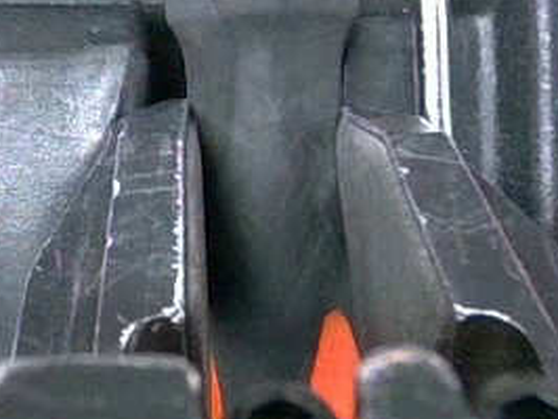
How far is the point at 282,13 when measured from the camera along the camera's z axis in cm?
8.6

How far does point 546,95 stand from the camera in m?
0.109

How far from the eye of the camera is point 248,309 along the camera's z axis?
9.2cm

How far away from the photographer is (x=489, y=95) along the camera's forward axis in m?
0.115

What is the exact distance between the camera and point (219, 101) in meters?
0.089

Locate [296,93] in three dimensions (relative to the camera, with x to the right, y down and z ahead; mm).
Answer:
(2, -13, 89)

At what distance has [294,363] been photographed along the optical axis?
0.093 meters

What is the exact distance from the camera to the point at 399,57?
116 millimetres

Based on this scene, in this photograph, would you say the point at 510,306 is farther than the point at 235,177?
No

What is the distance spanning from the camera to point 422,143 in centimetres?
8.4

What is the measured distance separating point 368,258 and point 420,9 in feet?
0.156

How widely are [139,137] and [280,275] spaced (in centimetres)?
2.2

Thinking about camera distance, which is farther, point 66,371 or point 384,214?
point 384,214

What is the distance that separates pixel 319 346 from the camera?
94 millimetres

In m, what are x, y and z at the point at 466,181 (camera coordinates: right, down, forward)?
(0.017, -0.003, 0.079)

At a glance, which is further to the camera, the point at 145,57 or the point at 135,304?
the point at 145,57

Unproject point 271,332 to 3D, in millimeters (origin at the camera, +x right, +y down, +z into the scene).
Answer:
(-1, 13, 92)

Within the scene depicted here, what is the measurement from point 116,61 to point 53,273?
37mm

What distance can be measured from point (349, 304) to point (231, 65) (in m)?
0.029
